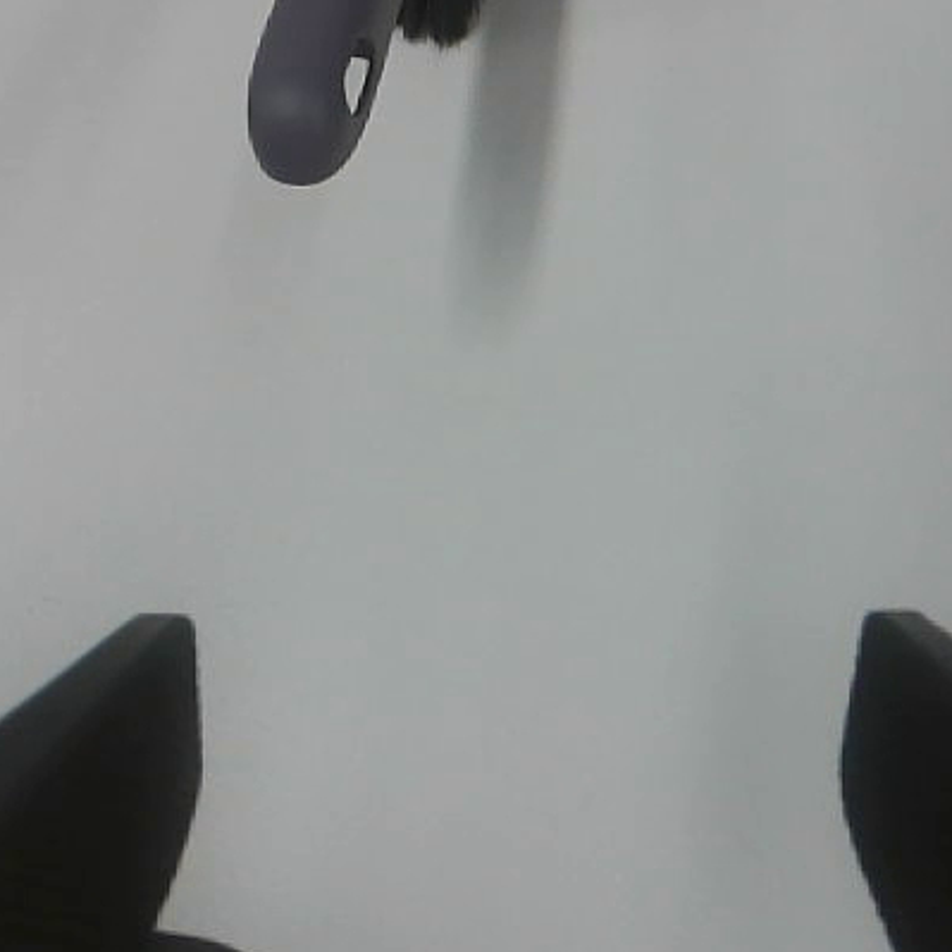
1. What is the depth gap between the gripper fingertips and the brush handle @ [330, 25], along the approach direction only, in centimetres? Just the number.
21.4
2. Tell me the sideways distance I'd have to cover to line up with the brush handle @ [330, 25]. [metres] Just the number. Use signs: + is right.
-0.044
